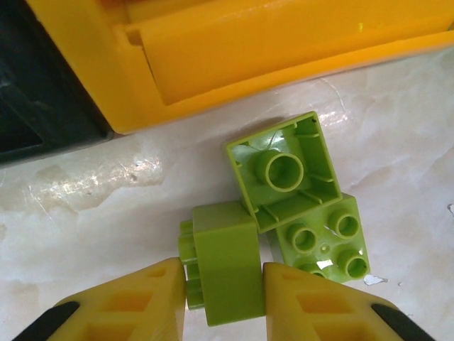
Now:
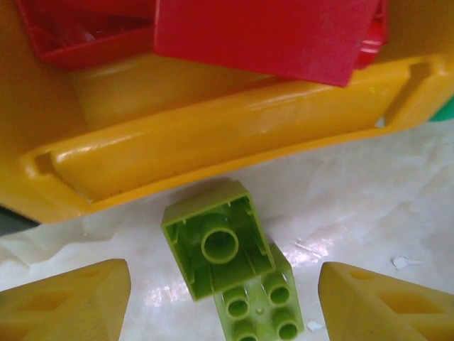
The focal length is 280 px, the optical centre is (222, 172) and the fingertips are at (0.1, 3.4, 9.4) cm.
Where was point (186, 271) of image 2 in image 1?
[250, 199]
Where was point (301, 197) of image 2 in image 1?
[354, 138]
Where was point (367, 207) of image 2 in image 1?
[421, 148]
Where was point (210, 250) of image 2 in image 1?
[272, 179]
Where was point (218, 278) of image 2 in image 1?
[281, 209]
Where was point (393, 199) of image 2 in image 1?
[447, 140]
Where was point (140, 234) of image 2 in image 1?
[191, 178]
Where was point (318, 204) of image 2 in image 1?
[371, 145]
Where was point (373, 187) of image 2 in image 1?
[427, 126]
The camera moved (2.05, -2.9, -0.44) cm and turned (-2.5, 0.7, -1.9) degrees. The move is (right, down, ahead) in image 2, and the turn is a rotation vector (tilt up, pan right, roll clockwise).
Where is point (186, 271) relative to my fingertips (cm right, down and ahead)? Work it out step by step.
Match in image 1: (250, 199)
Lens distortion: small
Corrected for the turn = (250, 199) rotated by (2.5, -0.7, 1.9) degrees = (246, 188)
Disparity in y = 188 − 271 = -83 px
Pixels from centre = 188 − 172 = 16 px
Depth = (focal length × move down − pixels from centre × move ahead) ÷ disparity = (280 × (-2.9) − 16 × (-0.44)) ÷ (-83) = (-812 − (-7.04)) ÷ (-83) = -804.96 ÷ (-83) = 9.7 cm
Right of the camera = (x − centre x) × depth ÷ focal length = (186 − 222) × 9.7 ÷ 280 = -1.2 cm
Down from the camera = (y − centre y) × depth ÷ focal length = (271 − 172) × 9.7 ÷ 280 = 3.4 cm
Offset = (right, down, depth) − fingertips = (-1.2, 3.4, 9.7) − (0.1, 3.4, 9.4) = (-1.3, 0.0, 0.3) cm
Would the fingertips close on that exact spot? yes
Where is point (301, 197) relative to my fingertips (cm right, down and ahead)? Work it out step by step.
Match in image 1: (354, 138)
Lens distortion: small
Corrected for the turn = (354, 138) rotated by (2.5, -0.7, 1.9) degrees = (352, 130)
Disparity in y = 130 − 197 = -67 px
Pixels from centre = 130 − 172 = -42 px
Depth = (focal length × move down − pixels from centre × move ahead) ÷ disparity = (280 × (-2.9) − (-42) × (-0.44)) ÷ (-67) = (-812 − 18.48) ÷ (-67) = -830.48 ÷ (-67) = 12.4 cm
Right of the camera = (x − centre x) × depth ÷ focal length = (301 − 222) × 12.4 ÷ 280 = 3.5 cm
Down from the camera = (y − centre y) × depth ÷ focal length = (197 − 172) × 12.4 ÷ 280 = 1.1 cm
Offset = (right, down, depth) − fingertips = (3.5, 1.1, 12.4) − (0.1, 3.4, 9.4) = (3.4, -2.3, 3.0) cm
Would the fingertips close on that exact spot? no
